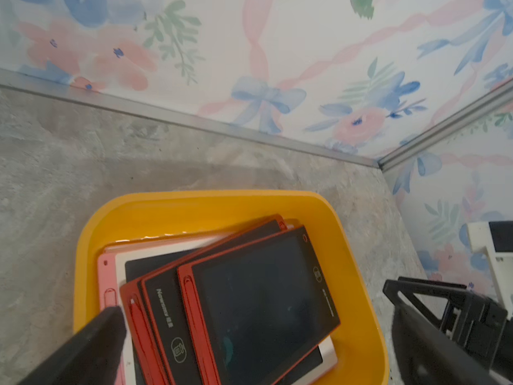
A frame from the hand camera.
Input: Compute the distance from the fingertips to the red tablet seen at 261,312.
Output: 27.4 centimetres
